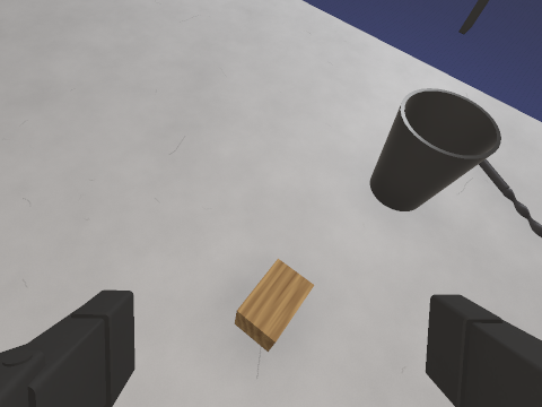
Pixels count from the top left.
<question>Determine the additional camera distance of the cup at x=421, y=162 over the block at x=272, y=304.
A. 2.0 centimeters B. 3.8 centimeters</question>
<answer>B</answer>
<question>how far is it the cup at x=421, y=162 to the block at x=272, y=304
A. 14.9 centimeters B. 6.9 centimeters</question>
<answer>A</answer>
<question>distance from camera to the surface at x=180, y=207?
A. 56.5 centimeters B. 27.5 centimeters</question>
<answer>B</answer>
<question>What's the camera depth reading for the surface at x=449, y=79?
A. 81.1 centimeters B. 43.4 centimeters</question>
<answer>B</answer>
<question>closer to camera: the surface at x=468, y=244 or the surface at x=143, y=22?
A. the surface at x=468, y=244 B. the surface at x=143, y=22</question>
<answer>A</answer>
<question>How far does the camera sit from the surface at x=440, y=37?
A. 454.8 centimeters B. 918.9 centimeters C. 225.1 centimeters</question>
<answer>C</answer>
